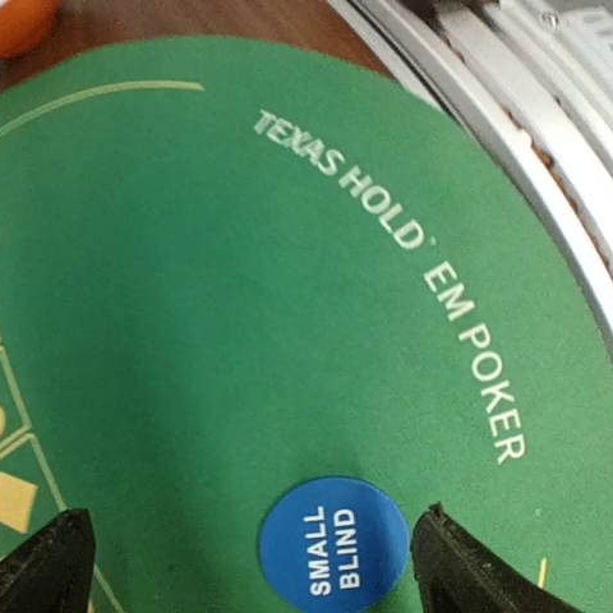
fingertip approach offset of the blue disc at (331, 553): 0.017 metres.
fingertip centering move for the blue disc at (331, 553): Right 0.025 metres, down 0.033 metres.
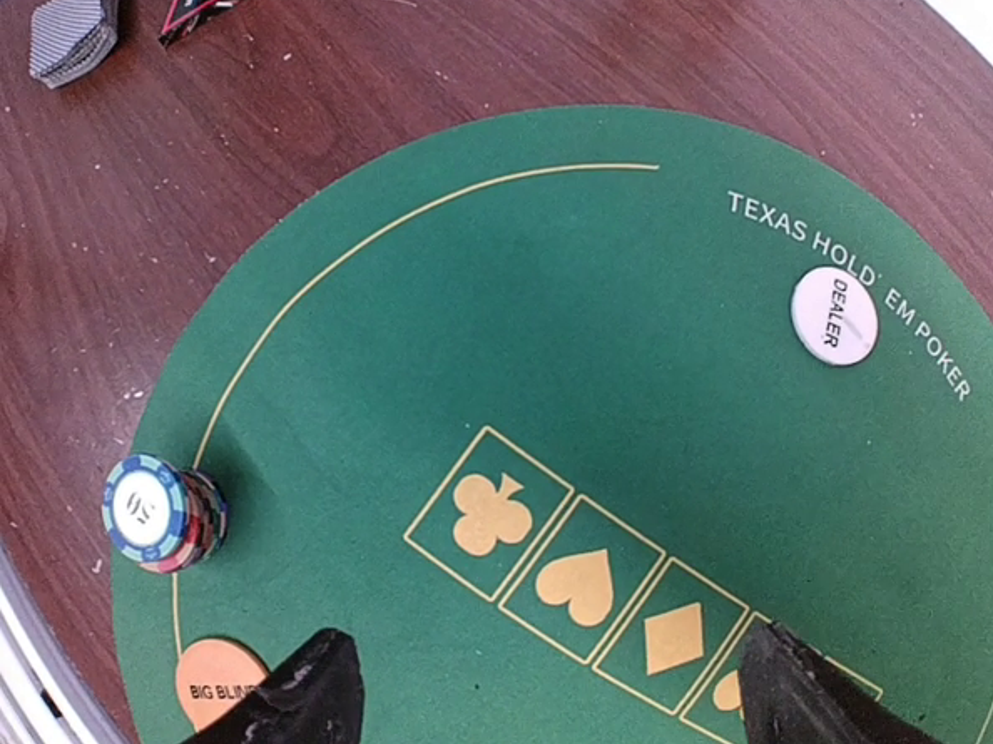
fingertip approach offset of the white dealer button at (835, 316): 0.164 metres.
fingertip centering move for the orange button at (218, 681): Left 0.135 metres, down 0.107 metres.
